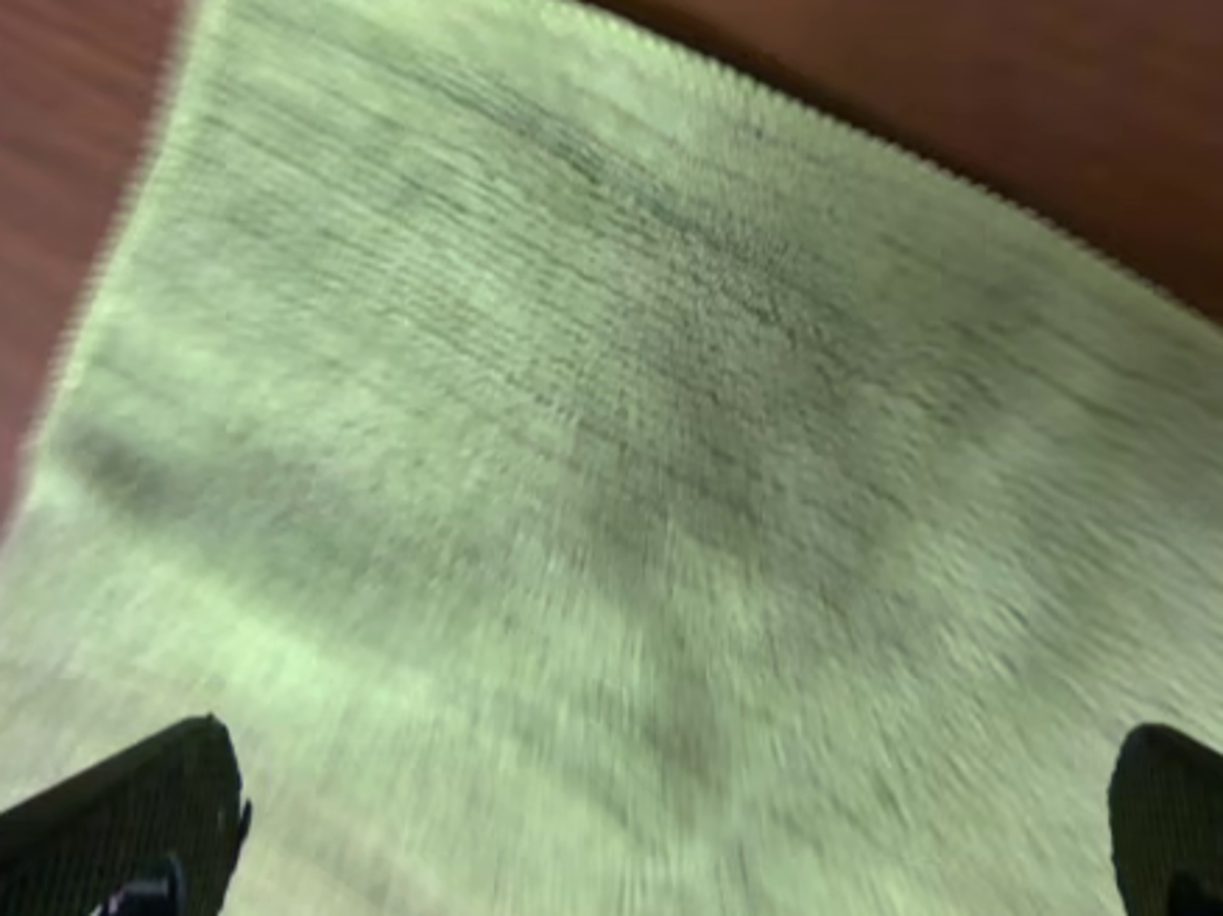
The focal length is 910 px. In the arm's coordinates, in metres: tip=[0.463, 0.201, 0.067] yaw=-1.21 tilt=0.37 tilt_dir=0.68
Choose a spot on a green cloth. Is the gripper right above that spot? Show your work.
Green cloth: pixel (677, 504)
Where the gripper would land: (715, 620)
Error right in the picture: about -0.008 m
Error up in the picture: about 0.022 m
Picture right, in the arm's axes = (cos(yaw), sin(yaw)) = (cos(-1.21), sin(-1.21)) = (0.353, -0.936)
Picture up, in the arm's axes = (-sin(yaw), cos(yaw)) = (0.936, 0.353)
Move = error right * picture right + error up * picture up = -0.008 * (0.353, -0.936) + 0.022 * (0.936, 0.353) = (0.018, 0.015) m
New position = tip + move = (0.463, 0.201) + (0.018, 0.015) = (0.481, 0.216) m
Length of the move = sqrt(0.018^2 + 0.015^2) = 0.023 m
Lined up (within 0.02 m)? 0.023 >= 0.02, so no
